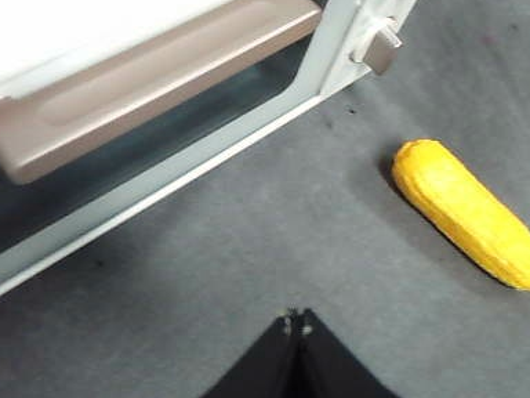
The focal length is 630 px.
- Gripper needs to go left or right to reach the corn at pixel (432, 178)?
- Right.
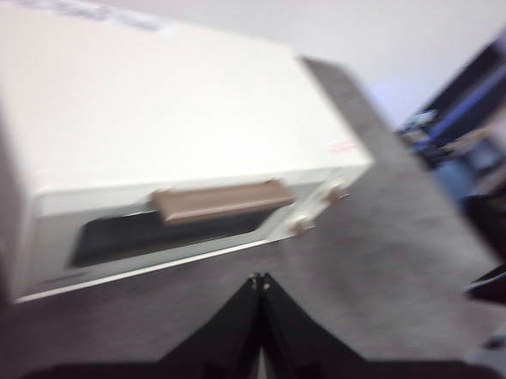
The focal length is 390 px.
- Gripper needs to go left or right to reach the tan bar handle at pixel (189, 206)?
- Left.
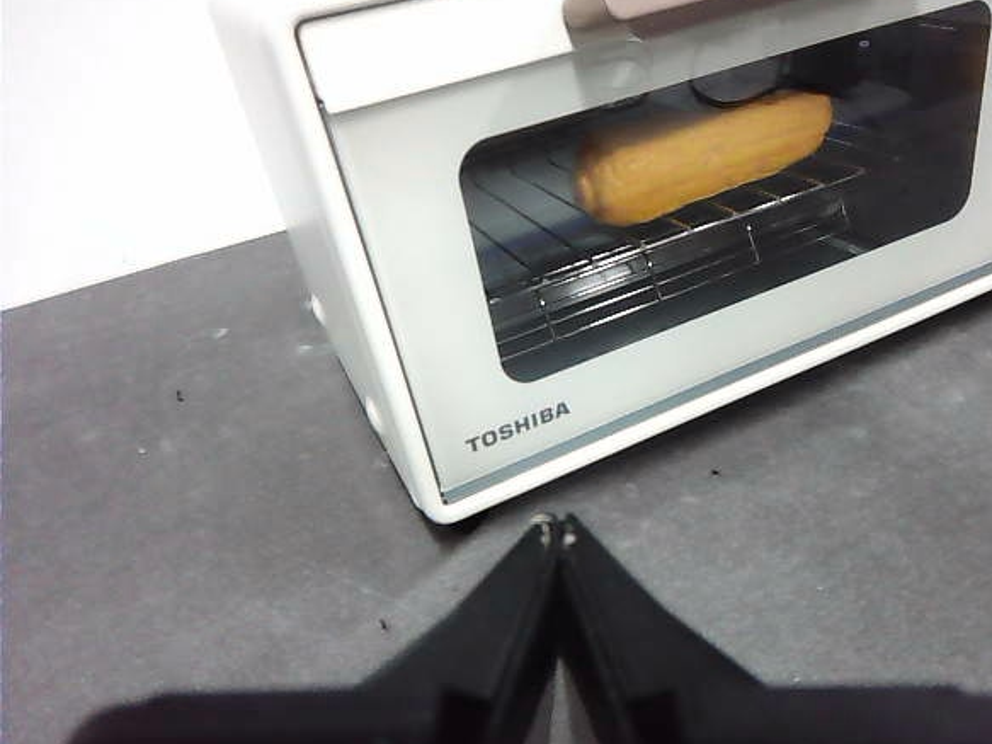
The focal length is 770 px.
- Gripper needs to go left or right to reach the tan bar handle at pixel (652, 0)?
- Right.
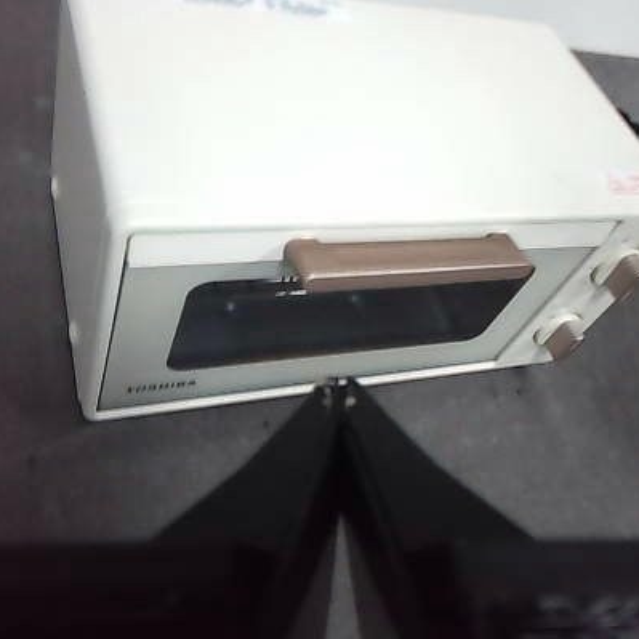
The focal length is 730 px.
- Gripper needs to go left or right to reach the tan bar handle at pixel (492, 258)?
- Right.
